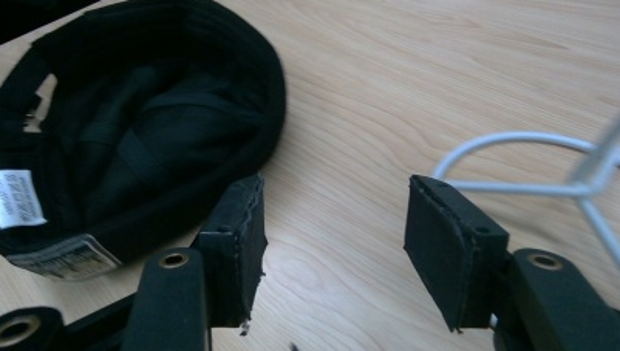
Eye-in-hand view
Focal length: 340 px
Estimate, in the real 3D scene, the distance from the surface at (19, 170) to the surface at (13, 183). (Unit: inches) 0.3
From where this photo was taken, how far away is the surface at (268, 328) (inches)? 6.2
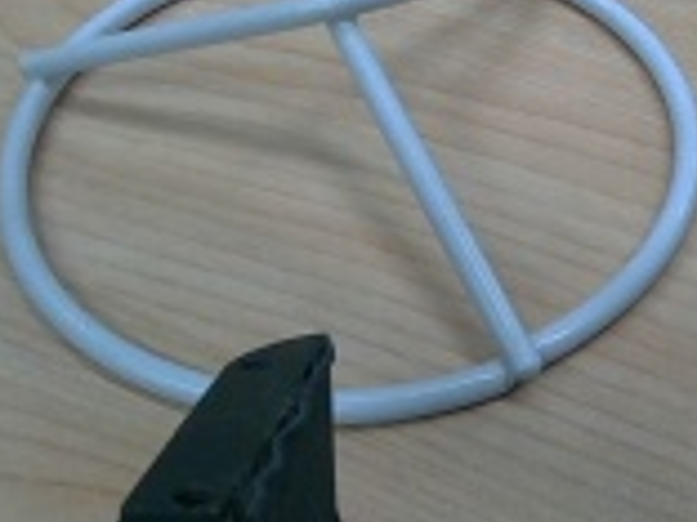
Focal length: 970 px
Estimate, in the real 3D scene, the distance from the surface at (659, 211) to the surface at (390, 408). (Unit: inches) 2.5
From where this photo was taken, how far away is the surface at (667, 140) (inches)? 7.5
